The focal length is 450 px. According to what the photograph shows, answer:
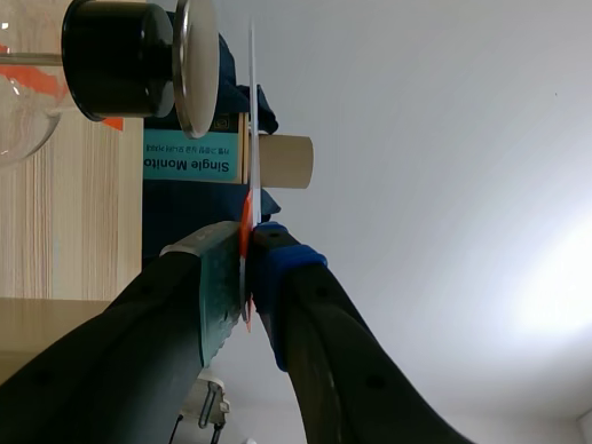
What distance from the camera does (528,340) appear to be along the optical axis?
169.6 centimetres

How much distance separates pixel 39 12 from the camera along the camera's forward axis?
309mm

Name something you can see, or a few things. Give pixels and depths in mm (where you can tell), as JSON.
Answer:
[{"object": "cap", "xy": [197, 42], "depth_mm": 142}, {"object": "paddle", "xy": [254, 94]}]

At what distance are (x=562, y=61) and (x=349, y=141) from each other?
1.562ft

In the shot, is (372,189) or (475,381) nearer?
(372,189)

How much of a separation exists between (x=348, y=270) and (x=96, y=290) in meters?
1.141

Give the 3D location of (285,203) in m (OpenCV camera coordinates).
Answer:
(-0.030, -0.053, 1.271)

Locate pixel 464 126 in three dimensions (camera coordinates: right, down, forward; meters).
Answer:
(0.395, -0.224, 1.055)

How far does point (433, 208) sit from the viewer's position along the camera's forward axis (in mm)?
1250

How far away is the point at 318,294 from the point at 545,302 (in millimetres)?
1677

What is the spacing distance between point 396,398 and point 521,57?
104.4cm

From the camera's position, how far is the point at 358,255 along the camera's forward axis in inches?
55.97

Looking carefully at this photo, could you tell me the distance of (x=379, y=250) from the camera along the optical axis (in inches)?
54.94

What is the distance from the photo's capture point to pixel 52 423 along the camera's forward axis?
0.054 meters

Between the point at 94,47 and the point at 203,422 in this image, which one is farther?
the point at 203,422

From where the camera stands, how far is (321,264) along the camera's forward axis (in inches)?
4.05

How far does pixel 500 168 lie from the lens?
113.3 cm
